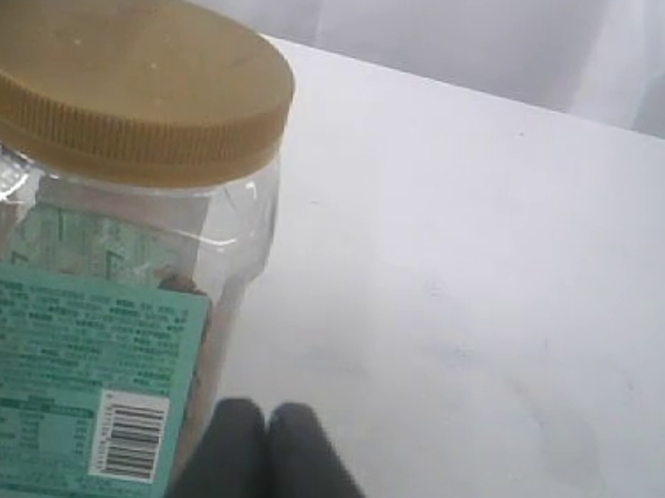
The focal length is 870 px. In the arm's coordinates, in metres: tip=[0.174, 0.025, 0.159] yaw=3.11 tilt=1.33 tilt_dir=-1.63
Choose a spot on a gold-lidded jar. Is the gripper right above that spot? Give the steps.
Gold-lidded jar: at (106, 173)
Spot straight below the gripper: below the image
Error right in the image ≈ -0.037 m
Error up in the image ≈ 0.109 m
Image right, in the arm's axes = (cos(yaw), sin(yaw)) = (cos(3.11), sin(3.11)) = (-1.000, 0.032)
Image up, in the arm's axes = (-sin(yaw), cos(yaw)) = (-0.032, -1.000)
Move = error right × image right + error up × image up = -0.037 × (-1.000, 0.032) + 0.109 × (-0.032, -1.000) = (0.034, -0.110) m
New position = tip + move = (0.174, 0.025) + (0.034, -0.110) = (0.208, -0.085) m
Length of the move = √(0.034² + (-0.110)²) = 0.115 m
Lined up (within 0.02 m)? 0.115 ≥ 0.02, so no
